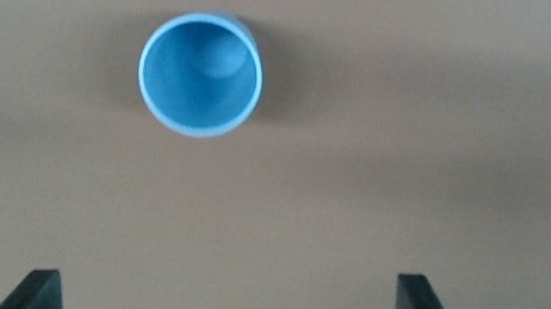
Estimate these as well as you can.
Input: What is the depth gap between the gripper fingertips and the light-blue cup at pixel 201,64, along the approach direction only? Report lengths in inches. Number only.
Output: 12.3
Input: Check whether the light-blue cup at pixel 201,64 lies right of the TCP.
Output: No
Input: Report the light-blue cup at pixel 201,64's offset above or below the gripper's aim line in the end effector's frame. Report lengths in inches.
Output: up 1.5
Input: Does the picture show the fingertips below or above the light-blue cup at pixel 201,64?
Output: Below
